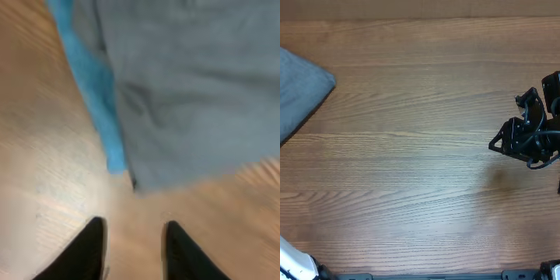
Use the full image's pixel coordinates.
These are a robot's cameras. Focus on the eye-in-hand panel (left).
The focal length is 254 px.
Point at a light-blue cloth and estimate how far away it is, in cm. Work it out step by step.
Pixel: (93, 85)
Endpoints: (80, 88), (112, 76)
Size in the image = √((112 − 80)² + (88 − 76)²) = 34 px
Real size ≈ 3.0 cm
Distance = focal length × real size / size in the image = 254 × 3.0 / 34 = 22.4 cm
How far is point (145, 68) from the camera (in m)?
0.215
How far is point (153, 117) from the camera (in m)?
0.232
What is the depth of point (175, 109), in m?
0.229
